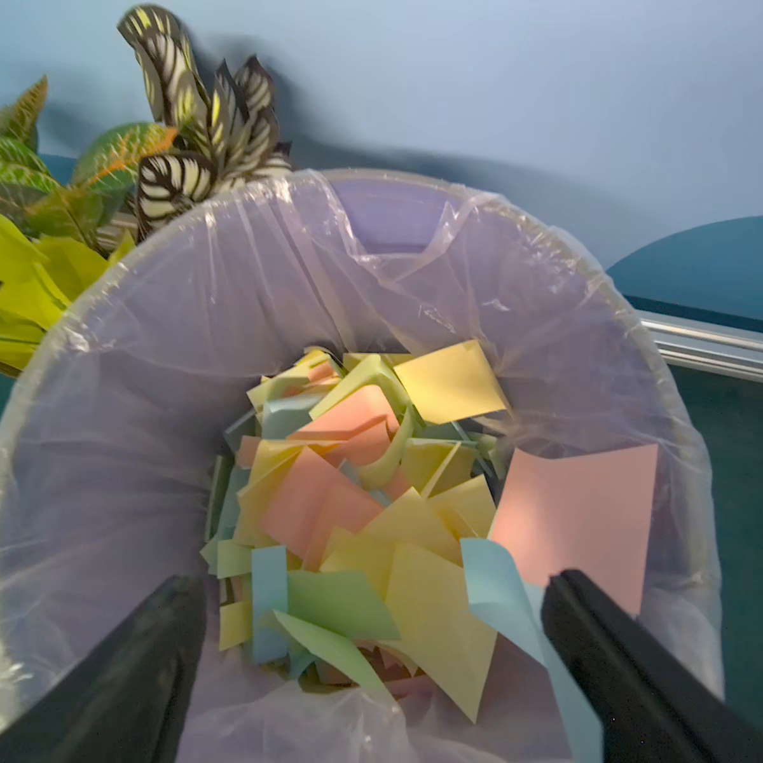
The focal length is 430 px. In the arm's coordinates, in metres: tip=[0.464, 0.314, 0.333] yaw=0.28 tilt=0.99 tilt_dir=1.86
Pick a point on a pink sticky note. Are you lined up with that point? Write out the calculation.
Pink sticky note: at (571, 517)
Going straight down, the gripper lands at: (374, 623)
Gap right in the image ≈ 0.078 m
Gap up in the image ≈ 0.033 m
Image right, in the arm's axes = (cos(yaw), sin(yaw)) = (cos(0.28), sin(0.28)) = (0.961, 0.276)
Image up, in the arm's axes = (-sin(yaw), cos(yaw)) = (-0.276, 0.961)
Move = gap right * image right + gap up * image up = 0.078 * (0.961, 0.276) + 0.033 * (-0.276, 0.961) = (0.066, 0.053) m
New position = tip + move = (0.464, 0.314) + (0.066, 0.053) = (0.530, 0.367) m
Length of the move = sqrt(0.066^2 + 0.053^2) = 0.085 m
Lined up (within 0.02 m)? 0.085 >= 0.02, so no
